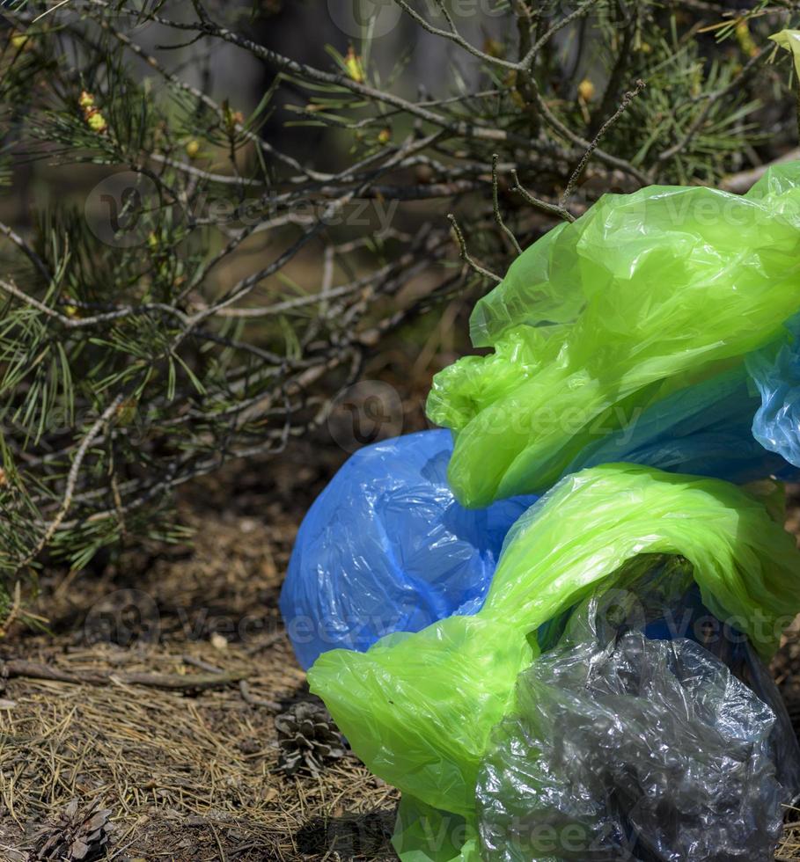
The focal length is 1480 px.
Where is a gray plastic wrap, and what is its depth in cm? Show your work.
Pixel: (630, 754)
Edge pixels: (490, 746), (773, 762)
Size in the image = √((773 − 490)² + (762 − 746)²) = 283 px
Real size ≈ 14.1 cm
Distance from the camera = focal length × real size / size in the image = 1480 × 14.1 / 283 = 73.7 cm
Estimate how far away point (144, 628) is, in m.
1.066
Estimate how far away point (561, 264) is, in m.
0.799
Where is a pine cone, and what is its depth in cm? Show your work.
Pixel: (307, 739)
Edge pixels: (304, 700), (311, 774)
Size in the image = √((311 − 304)² + (774 − 700)²) = 74 px
Real size ≈ 4.5 cm
Distance from the camera = focal length × real size / size in the image = 1480 × 4.5 / 74 = 90.0 cm
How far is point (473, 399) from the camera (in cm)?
83.3
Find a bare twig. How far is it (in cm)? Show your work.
Pixel: (598, 139)
Edge pixels: (561, 204), (640, 79)
Size in the image = √((640 − 561)² + (204 − 79)²) = 148 px
Real size ≈ 8.0 cm
Distance from the camera = focal length × real size / size in the image = 1480 × 8.0 / 148 = 80.0 cm
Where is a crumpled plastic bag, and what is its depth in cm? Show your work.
Pixel: (389, 550)
Edge pixels: (289, 634), (533, 497)
Size in the image = √((533 − 289)² + (634 − 497)²) = 280 px
Real size ≈ 16.2 cm
Distance from the camera = focal length × real size / size in the image = 1480 × 16.2 / 280 = 85.6 cm
